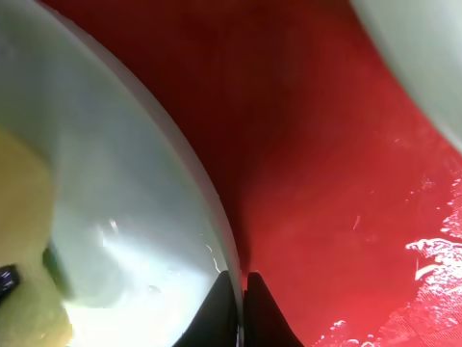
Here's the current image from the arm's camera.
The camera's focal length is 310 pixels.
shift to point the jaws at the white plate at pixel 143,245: Left by 3.3 cm and up by 0.2 cm
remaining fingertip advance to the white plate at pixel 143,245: 1.7 cm
